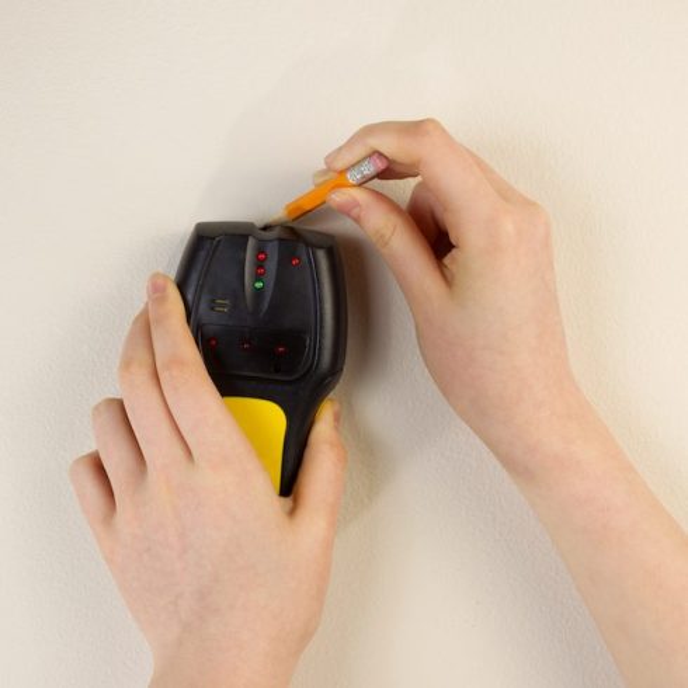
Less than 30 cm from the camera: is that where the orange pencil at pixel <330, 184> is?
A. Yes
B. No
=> B
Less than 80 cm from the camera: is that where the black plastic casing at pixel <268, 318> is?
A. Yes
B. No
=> A
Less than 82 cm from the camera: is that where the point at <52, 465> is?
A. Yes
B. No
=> A
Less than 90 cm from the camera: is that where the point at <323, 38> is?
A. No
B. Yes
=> B
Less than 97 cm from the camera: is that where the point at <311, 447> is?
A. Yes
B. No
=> A
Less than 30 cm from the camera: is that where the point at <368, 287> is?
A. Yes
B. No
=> B
